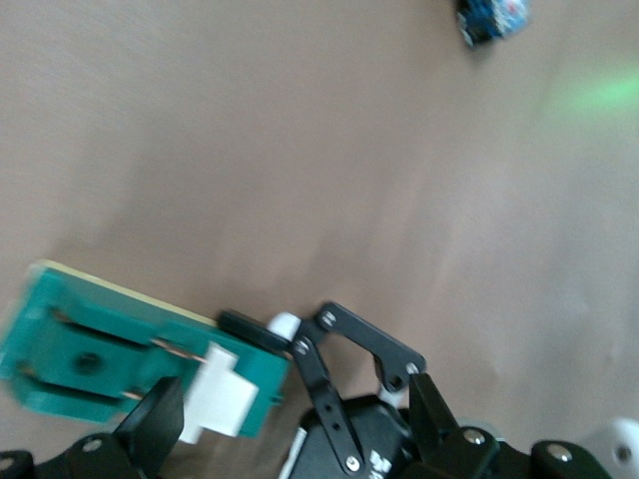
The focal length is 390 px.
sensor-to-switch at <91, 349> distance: 13.8 cm
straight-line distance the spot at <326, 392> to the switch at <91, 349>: 10.5 cm
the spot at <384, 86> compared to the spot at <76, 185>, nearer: the spot at <76, 185>
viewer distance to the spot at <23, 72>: 15.7 cm
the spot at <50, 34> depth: 16.0 cm
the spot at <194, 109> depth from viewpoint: 19.1 cm
